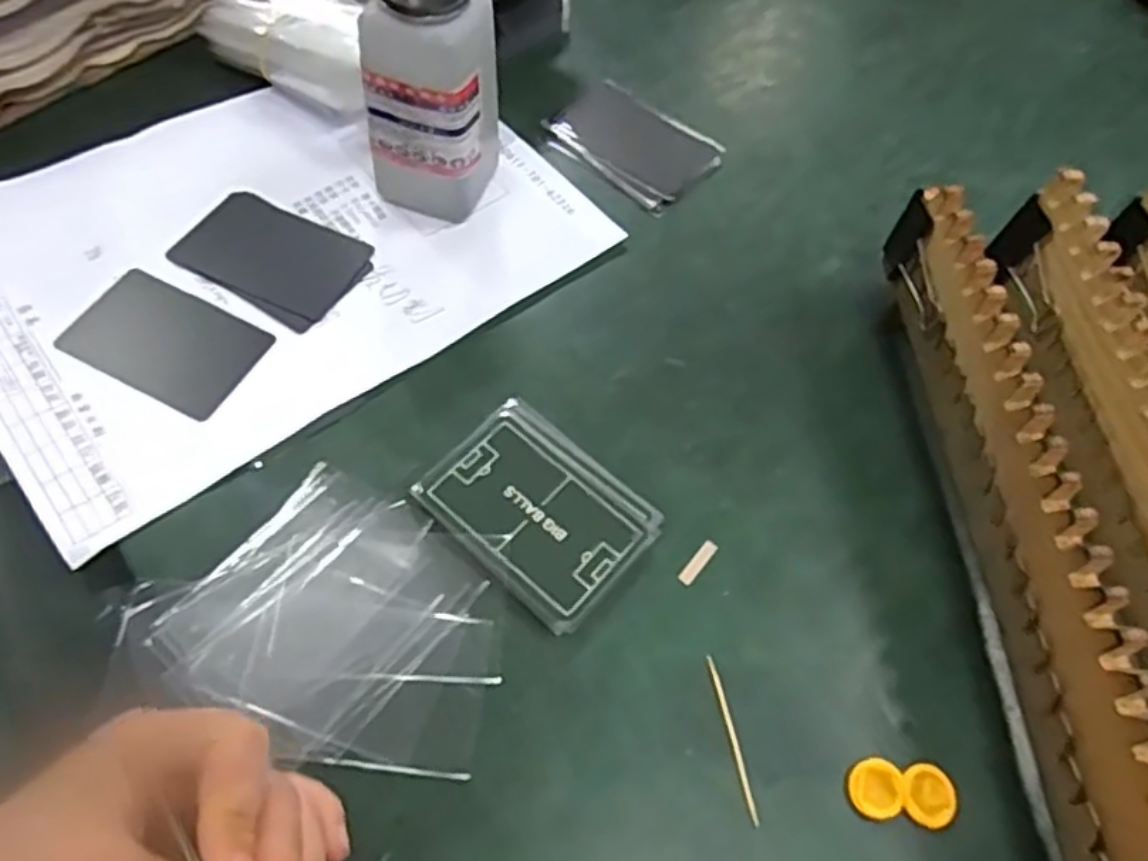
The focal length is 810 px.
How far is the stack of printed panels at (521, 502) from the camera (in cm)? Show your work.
Edge pixels: (467, 436), (616, 582)
Real size ≈ 8.9 cm
Size in the image = √((616 - 467)² + (582 - 436)²) = 209 px
Distance from the camera = focal length × real size / size in the image = 810 × 8.9 / 209 = 34.5 cm
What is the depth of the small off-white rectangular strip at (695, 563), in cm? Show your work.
Edge pixels: (714, 542), (681, 583)
Real size ≈ 2.2 cm
Size in the image = √((714 - 681)² + (583 - 542)²) = 53 px
Distance from the camera = focal length × real size / size in the image = 810 × 2.2 / 53 = 33.6 cm
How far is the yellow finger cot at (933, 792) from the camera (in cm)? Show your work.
Edge pixels: (930, 763), (930, 830)
Real size ≈ 2.5 cm
Size in the image = 830 - 763 = 67 px
Distance from the camera = focal length × real size / size in the image = 810 × 2.5 / 67 = 30.2 cm
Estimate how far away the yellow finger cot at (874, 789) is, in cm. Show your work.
Edge pixels: (874, 756), (874, 821)
Real size ≈ 2.4 cm
Size in the image = 821 - 756 = 65 px
Distance from the camera = focal length × real size / size in the image = 810 × 2.4 / 65 = 29.9 cm
